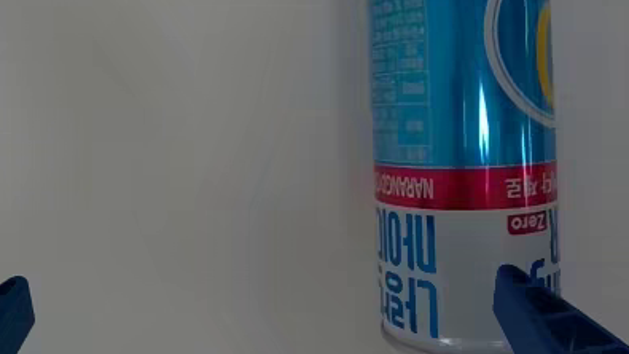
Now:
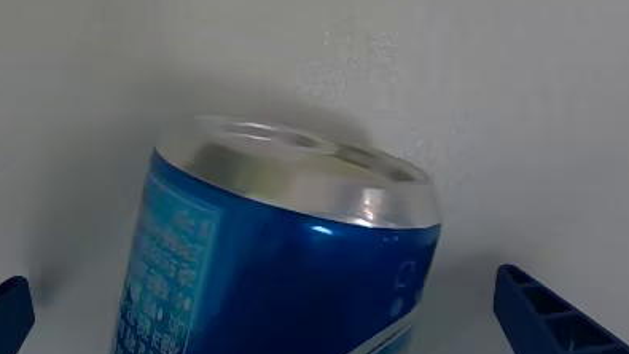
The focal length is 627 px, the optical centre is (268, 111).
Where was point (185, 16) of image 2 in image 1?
out of view
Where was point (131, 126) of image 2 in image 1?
out of view
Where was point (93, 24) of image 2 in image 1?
out of view
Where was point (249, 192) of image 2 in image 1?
out of view
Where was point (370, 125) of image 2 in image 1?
out of view
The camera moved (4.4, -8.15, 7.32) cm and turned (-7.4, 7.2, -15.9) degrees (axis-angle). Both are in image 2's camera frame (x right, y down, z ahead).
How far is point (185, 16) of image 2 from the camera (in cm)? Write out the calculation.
In image 1: out of view, so can't triangulate
Estimated depth ≈ 13.7 cm
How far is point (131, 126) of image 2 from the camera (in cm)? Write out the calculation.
In image 1: out of view, so can't triangulate
Estimated depth ≈ 13.8 cm
